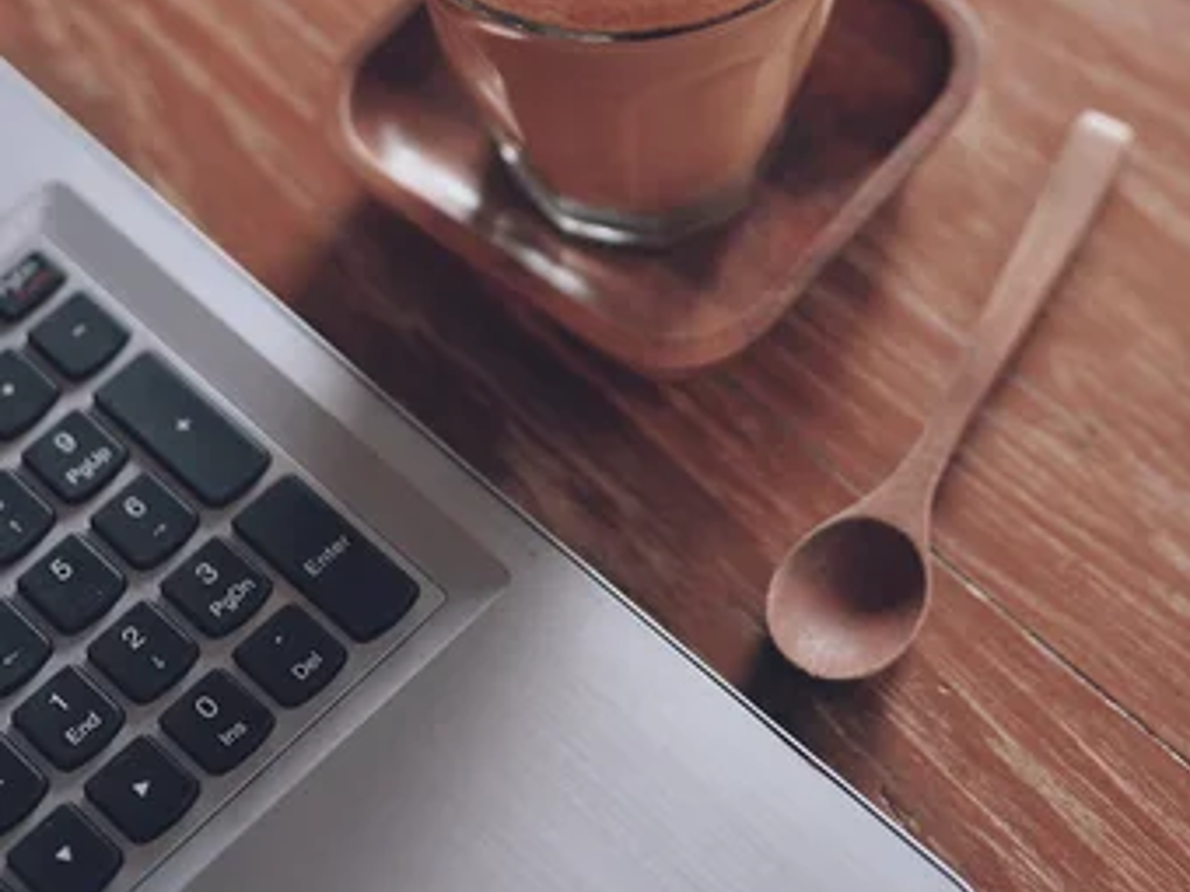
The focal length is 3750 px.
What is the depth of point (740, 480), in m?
0.661
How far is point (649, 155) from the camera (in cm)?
65.6
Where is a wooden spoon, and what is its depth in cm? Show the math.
Pixel: (887, 529)
Opposite edges: (810, 669), (1111, 117)
Apparent size = √((1111 − 810)² + (669 − 117)²) = 629 px
Real size ≈ 10.9 cm
Depth = focal length × real size / apparent size = 3750 × 10.9 / 629 = 65.0 cm
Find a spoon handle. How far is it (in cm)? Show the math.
Pixel: (1009, 309)
Opposite edges: (887, 515), (1114, 120)
Apparent size = √((1114 − 887)² + (515 − 120)²) = 456 px
Real size ≈ 8.3 cm
Depth = focal length × real size / apparent size = 3750 × 8.3 / 456 = 68.3 cm
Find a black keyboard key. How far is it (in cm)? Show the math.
Pixel: (327, 557)
Opposite edges: (257, 498), (397, 620)
Apparent size = √((397 − 257)² + (620 − 498)²) = 186 px
Real size ≈ 3.1 cm
Depth = focal length × real size / apparent size = 3750 × 3.1 / 186 = 62.5 cm
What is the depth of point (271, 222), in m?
0.694
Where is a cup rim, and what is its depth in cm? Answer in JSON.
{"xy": [614, 33], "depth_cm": 61.1}
